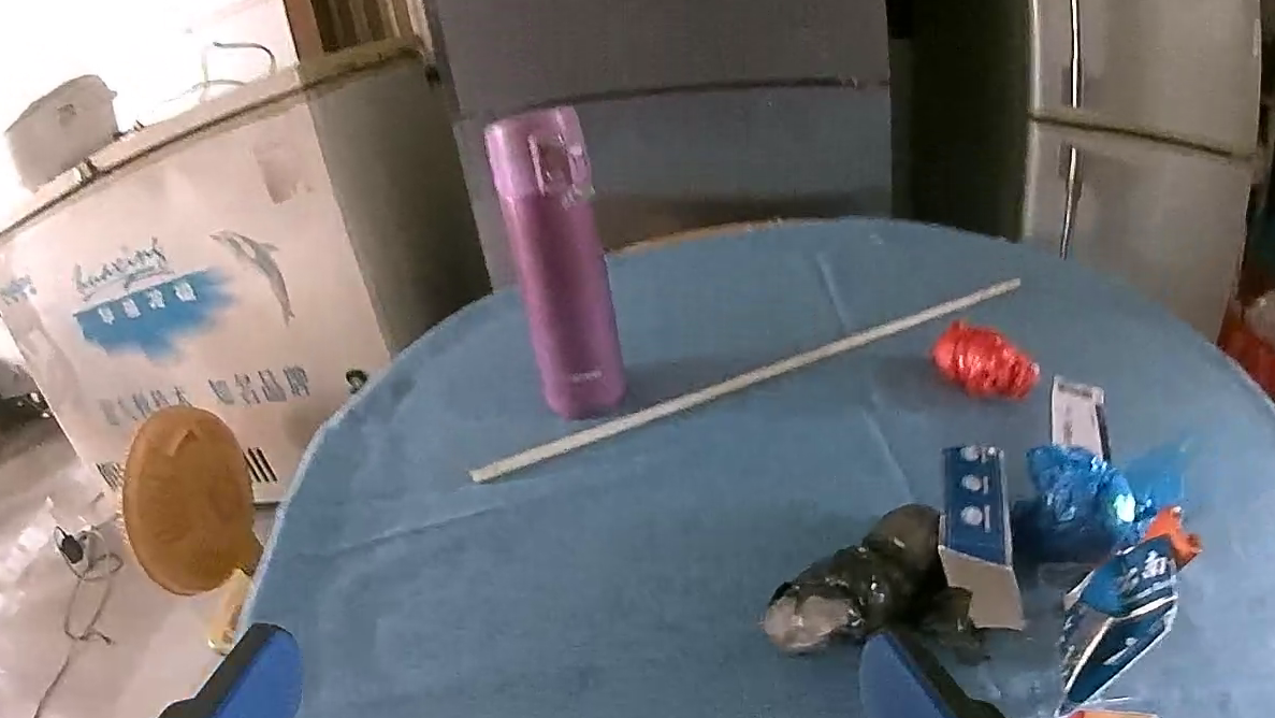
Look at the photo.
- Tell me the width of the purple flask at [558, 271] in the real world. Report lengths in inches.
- roughly 2.4 inches
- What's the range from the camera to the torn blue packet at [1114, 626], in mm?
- roughly 227 millimetres
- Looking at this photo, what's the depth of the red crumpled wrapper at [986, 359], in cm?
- roughly 41.9 centimetres
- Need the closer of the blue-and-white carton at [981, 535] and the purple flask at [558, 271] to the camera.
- the blue-and-white carton
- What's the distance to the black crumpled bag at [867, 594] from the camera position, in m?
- roughly 0.279 metres
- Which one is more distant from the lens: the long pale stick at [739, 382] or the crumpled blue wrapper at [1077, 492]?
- the long pale stick
